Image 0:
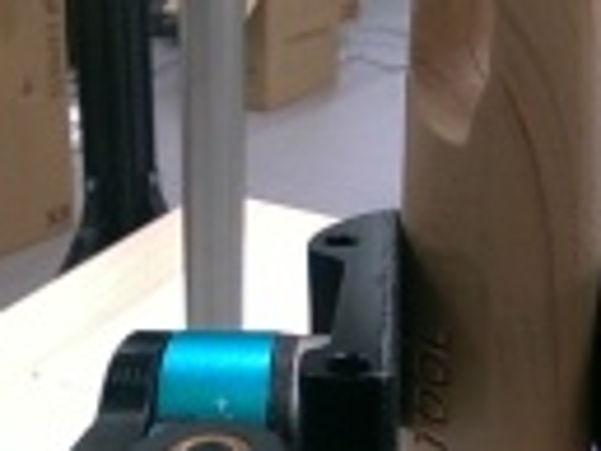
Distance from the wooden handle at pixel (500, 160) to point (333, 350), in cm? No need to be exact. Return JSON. {"estimate_cm": 2}
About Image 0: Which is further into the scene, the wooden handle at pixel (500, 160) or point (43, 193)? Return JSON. {"estimate": "point (43, 193)"}
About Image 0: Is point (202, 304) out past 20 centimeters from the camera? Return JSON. {"estimate": true}
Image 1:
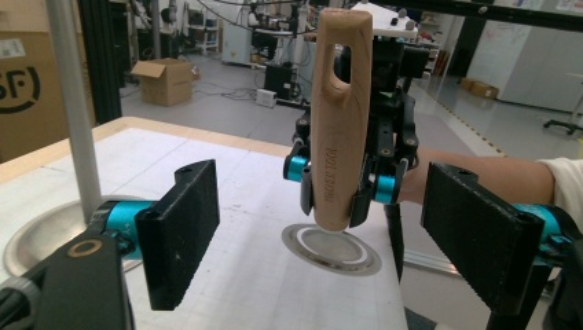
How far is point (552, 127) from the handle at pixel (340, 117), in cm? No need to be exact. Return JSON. {"estimate_cm": 519}
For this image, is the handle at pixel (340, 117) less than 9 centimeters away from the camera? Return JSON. {"estimate": false}
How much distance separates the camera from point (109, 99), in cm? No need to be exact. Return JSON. {"estimate_cm": 128}
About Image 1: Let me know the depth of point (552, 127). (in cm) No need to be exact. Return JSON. {"estimate_cm": 395}
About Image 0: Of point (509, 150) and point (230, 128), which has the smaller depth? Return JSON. {"estimate": "point (509, 150)"}
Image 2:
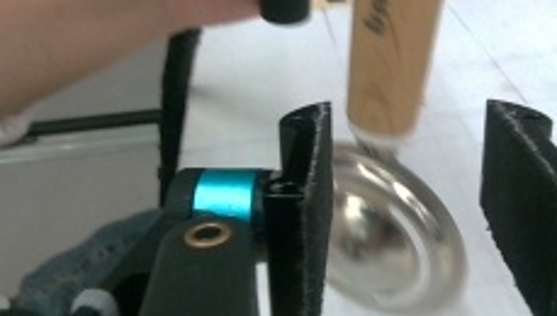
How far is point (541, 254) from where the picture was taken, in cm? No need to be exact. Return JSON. {"estimate_cm": 8}
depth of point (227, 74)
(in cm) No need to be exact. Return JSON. {"estimate_cm": 44}
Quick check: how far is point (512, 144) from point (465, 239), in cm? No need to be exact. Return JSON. {"estimate_cm": 20}
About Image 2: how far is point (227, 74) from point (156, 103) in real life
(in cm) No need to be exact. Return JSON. {"estimate_cm": 124}
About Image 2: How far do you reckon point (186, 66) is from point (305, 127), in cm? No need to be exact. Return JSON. {"estimate_cm": 36}
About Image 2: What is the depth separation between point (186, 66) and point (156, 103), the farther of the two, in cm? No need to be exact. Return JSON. {"estimate_cm": 119}
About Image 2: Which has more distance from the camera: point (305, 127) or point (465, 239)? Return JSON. {"estimate": "point (465, 239)"}
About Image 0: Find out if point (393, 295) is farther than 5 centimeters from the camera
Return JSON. {"estimate": true}
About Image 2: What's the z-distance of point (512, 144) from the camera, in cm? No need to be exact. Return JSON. {"estimate_cm": 9}
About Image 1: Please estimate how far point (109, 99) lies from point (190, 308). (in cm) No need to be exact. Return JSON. {"estimate_cm": 130}
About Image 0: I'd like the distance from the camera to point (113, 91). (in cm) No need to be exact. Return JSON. {"estimate_cm": 147}
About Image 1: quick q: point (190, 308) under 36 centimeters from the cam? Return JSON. {"estimate": true}
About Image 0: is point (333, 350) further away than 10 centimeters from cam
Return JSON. {"estimate": false}
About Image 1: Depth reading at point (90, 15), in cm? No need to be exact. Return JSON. {"estimate_cm": 114}
